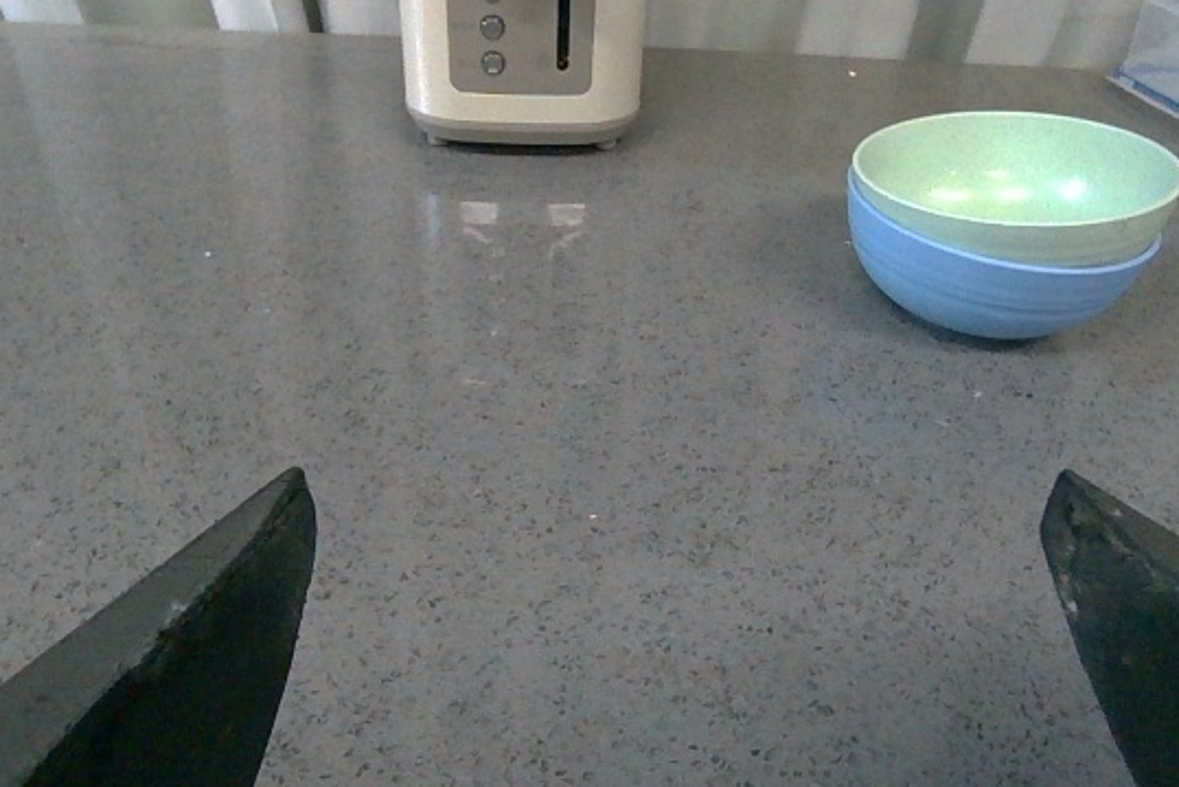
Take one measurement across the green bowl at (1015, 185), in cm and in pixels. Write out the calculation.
Actual size ≈ 13.6 cm
Edges: (852, 165), (1174, 205)
Size in pixels = √((1174 - 852)² + (205 - 165)²) = 324 px
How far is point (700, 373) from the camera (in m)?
0.38
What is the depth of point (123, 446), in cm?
33.3
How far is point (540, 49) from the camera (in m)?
0.53
